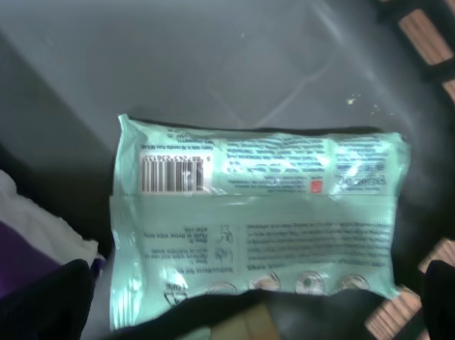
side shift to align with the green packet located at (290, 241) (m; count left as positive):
-0.02
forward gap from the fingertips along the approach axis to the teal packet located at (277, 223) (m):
0.05
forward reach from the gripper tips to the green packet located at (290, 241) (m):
0.05
